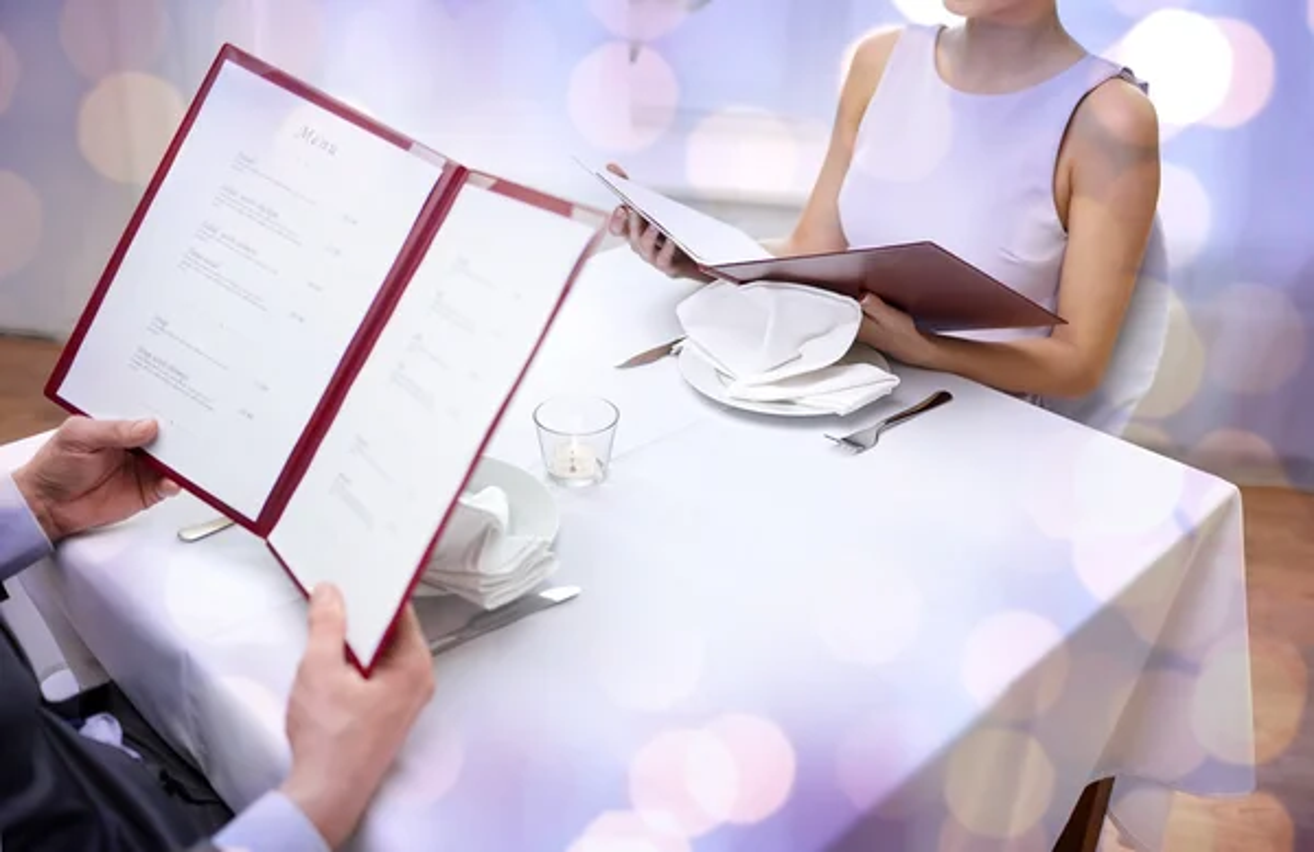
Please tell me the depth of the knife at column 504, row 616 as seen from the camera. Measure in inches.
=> 56.2 in.
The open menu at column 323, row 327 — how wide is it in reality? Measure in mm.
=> 469 mm.
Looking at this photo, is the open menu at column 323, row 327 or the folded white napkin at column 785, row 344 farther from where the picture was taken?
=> The folded white napkin.
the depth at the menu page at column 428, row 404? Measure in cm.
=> 129.4 cm.
